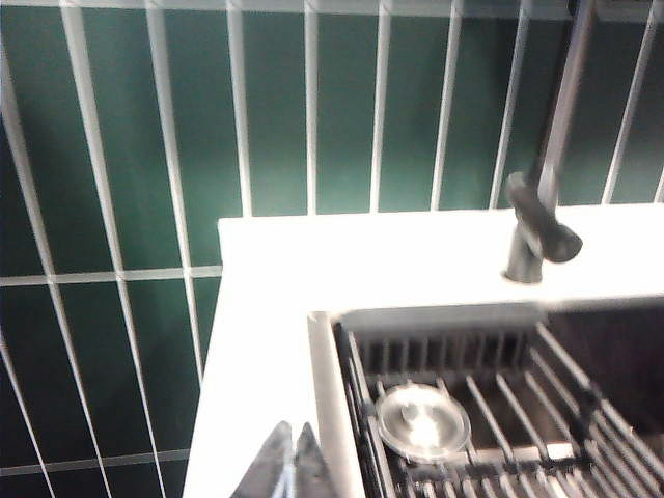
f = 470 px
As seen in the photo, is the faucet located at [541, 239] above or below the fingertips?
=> above
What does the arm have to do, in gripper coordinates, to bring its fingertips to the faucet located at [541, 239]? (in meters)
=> right by 0.202 metres / down by 0.135 metres / forward by 0.347 metres
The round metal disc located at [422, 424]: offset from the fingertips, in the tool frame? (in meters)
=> right by 0.079 metres / down by 0.255 metres / forward by 0.224 metres
